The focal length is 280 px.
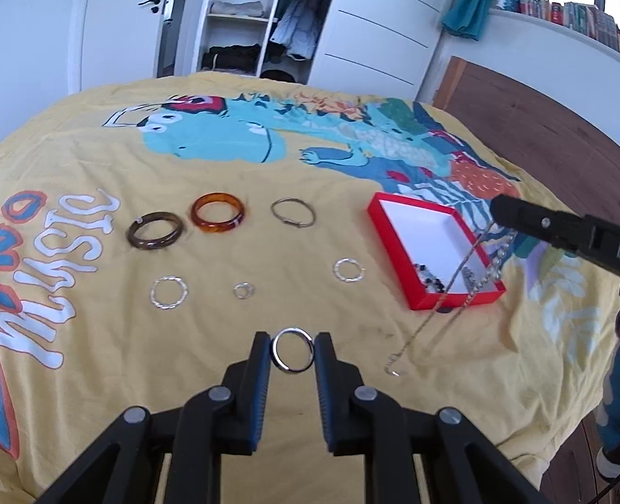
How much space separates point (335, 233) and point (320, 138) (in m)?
0.374

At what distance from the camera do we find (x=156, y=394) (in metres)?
0.183

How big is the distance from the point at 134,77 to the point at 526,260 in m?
2.205

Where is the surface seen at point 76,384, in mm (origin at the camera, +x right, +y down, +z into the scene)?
(-196, 110, 156)

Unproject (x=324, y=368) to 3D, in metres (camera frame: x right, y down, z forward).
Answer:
(0.005, 0.041, 0.093)

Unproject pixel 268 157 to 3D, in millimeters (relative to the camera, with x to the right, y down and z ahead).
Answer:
(-81, -188, 532)

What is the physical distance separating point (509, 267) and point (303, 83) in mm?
1538

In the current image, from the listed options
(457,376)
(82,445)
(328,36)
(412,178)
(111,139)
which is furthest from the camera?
(328,36)

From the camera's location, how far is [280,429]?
0.197 m

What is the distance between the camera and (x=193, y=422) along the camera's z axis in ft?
0.198

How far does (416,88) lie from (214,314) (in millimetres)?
1915

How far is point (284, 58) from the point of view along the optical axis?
4.607 feet

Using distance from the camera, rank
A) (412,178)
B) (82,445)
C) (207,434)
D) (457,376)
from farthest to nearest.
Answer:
(412,178) → (457,376) → (82,445) → (207,434)

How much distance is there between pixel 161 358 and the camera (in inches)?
8.22

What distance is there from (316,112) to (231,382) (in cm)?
94.5

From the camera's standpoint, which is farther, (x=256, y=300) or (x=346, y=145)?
(x=346, y=145)

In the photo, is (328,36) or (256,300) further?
(328,36)

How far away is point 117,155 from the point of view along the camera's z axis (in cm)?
41.2

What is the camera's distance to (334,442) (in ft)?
0.212

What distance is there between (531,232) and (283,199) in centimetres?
37.2

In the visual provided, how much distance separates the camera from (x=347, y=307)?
319 millimetres

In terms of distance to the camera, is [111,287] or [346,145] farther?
[346,145]

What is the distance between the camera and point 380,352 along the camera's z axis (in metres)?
0.282
